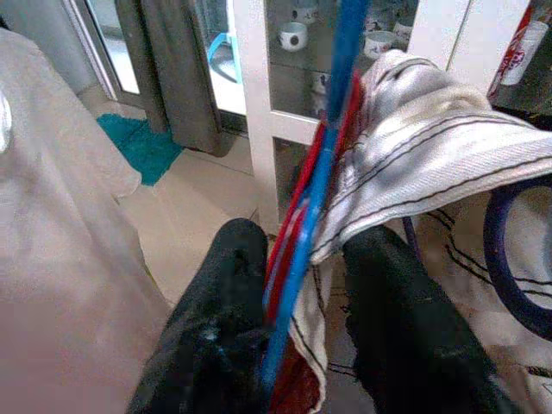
A string stretched from the point at (242,301) to the point at (221,266) would measure nine millimetres.
The point at (221,266) appears at a camera distance of seventy-one millimetres.
The estimated depth of the point at (235,291) from the camera is sixty-eight millimetres.
The distance of the point at (235,291) from the point at (424,136) is about sixty-five millimetres.
The point at (424,136) appears at a camera distance of ninety-four millimetres.
Judging by eye, the point at (531,33) is four hundred seventy-two millimetres from the camera.
Along the optical axis, the point at (275,53) is offset behind the point at (242,301) by five hundred ninety-two millimetres.
The estimated depth of the point at (286,16) from the camera is six hundred forty-four millimetres.
